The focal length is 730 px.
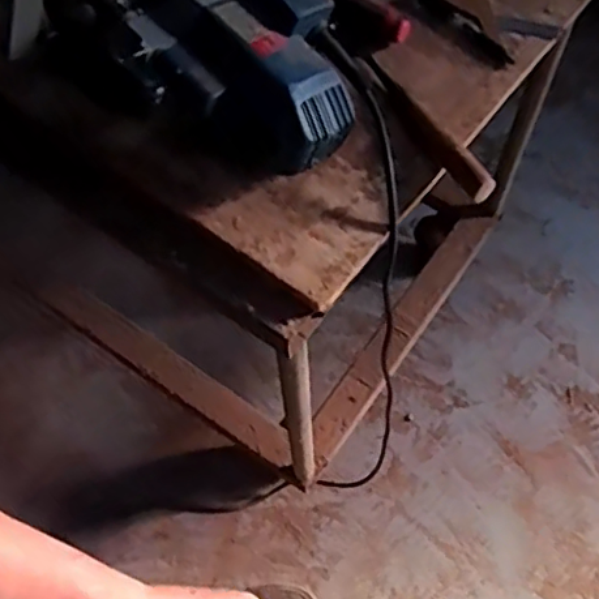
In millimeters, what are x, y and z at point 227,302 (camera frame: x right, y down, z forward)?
(-66, 3, 674)

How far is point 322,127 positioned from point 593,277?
995 mm

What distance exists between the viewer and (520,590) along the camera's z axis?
1184mm

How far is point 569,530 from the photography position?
122.4 centimetres

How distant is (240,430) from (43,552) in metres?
0.803

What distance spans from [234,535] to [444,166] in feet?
2.666

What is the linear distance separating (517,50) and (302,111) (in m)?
0.293

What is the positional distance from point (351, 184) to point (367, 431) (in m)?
0.667

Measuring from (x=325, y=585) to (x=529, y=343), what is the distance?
589 millimetres

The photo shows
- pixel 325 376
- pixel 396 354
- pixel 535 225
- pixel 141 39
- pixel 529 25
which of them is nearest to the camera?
pixel 141 39

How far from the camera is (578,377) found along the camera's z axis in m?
1.355

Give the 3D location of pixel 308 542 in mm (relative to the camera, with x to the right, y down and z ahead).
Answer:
(16, 421, 1250)

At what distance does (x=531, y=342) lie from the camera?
4.554ft

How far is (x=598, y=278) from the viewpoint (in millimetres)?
1453

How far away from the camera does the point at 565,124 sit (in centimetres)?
158.1

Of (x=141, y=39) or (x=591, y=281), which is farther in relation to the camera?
(x=591, y=281)

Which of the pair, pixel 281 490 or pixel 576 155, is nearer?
pixel 281 490

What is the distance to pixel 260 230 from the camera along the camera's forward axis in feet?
2.265

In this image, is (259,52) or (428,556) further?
(428,556)

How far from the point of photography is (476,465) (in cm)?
129.5

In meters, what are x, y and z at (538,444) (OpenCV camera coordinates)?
(0.435, 0.264, 1.303)

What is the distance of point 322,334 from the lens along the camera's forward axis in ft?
4.590

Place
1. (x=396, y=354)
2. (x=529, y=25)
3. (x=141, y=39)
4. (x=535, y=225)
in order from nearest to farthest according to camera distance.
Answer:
(x=141, y=39) < (x=529, y=25) < (x=396, y=354) < (x=535, y=225)
